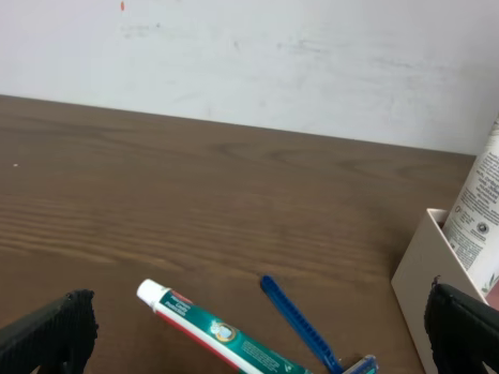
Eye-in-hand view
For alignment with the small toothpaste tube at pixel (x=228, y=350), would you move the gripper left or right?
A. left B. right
A
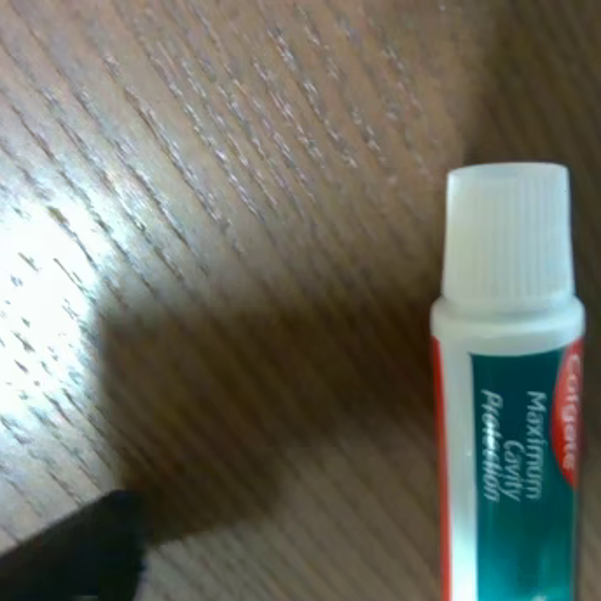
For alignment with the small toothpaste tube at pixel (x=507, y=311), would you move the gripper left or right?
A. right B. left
A
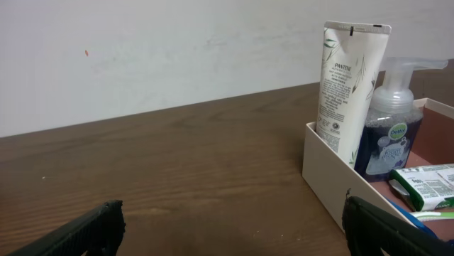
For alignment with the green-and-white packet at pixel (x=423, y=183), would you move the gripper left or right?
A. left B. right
B
